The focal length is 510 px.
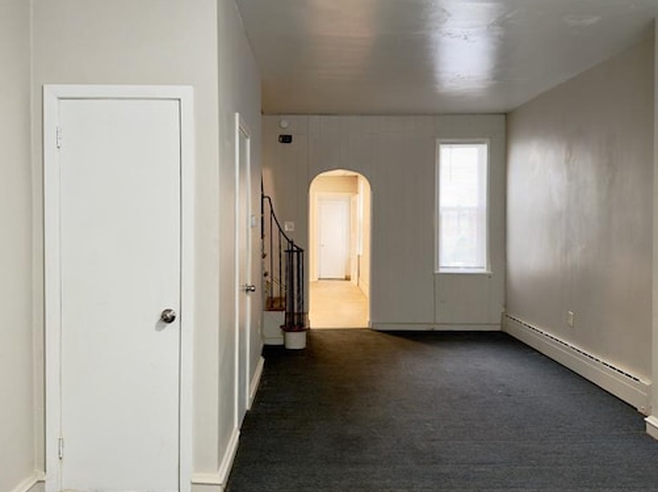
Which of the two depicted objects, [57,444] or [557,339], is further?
[557,339]

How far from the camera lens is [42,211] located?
254 cm

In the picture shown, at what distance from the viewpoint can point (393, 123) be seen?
6.62m

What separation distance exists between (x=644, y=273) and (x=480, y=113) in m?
3.30

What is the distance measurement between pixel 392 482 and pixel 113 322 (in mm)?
1721

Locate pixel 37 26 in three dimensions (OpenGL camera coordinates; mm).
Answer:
(-1464, 1101, -2490)

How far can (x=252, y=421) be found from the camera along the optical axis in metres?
3.67

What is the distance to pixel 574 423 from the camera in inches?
146

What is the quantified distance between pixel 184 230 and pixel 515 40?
2895mm

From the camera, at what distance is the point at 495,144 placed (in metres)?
6.68

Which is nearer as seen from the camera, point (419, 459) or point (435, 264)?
point (419, 459)

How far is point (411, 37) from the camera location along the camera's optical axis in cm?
372

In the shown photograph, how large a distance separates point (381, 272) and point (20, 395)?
4.81 meters

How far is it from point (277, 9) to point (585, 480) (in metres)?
3.32

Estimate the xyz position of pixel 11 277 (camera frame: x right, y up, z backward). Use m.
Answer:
(-1.49, -0.15, -2.37)

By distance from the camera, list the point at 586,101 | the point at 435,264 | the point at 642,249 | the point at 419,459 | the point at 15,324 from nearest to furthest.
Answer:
the point at 15,324, the point at 419,459, the point at 642,249, the point at 586,101, the point at 435,264

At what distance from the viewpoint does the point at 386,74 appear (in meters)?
4.68

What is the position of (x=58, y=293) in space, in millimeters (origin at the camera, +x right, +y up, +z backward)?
(-1370, -237, -2565)

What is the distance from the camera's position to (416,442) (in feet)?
11.0

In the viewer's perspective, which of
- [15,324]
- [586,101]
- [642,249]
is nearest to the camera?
[15,324]

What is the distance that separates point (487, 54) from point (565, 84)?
1395 millimetres

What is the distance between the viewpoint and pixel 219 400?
2.71 metres

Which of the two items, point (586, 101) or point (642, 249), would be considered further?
point (586, 101)
